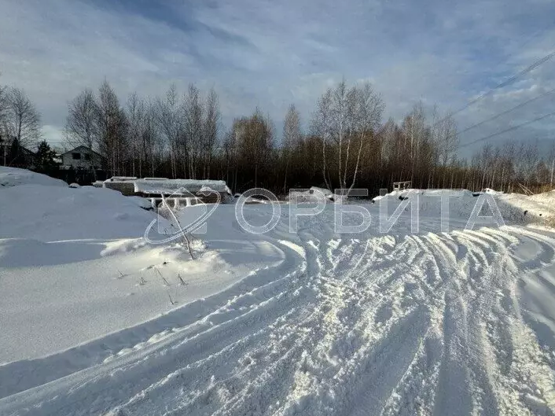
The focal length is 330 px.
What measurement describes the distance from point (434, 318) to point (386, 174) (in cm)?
3019

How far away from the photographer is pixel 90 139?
105ft

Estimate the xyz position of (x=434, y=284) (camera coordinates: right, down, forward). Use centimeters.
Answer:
(225, 109, 448)

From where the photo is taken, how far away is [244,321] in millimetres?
3513

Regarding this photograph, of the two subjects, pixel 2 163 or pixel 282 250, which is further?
pixel 2 163

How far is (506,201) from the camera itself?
1452 centimetres

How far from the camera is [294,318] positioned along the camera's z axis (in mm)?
3558

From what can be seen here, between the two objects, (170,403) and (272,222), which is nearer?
(170,403)

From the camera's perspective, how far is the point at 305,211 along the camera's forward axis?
11.9m

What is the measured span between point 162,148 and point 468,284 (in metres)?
33.1

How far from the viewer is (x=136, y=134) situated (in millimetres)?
33616

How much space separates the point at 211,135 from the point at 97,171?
32.5 ft

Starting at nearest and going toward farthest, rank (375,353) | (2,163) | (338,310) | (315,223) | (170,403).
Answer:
(170,403), (375,353), (338,310), (315,223), (2,163)

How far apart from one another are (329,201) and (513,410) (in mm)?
18228

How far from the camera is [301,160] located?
109 feet

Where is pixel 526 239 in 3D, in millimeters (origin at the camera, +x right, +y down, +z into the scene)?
(6029, 763, 7279)

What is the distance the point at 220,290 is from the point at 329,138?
81.0ft

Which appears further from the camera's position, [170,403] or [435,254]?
[435,254]

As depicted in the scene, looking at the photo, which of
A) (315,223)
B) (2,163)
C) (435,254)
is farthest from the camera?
(2,163)

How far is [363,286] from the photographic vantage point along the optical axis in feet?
14.6

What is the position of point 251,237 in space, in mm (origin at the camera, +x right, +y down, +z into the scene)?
(-547, 673, 7805)

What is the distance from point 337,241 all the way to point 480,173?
1379 inches

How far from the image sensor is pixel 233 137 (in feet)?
112
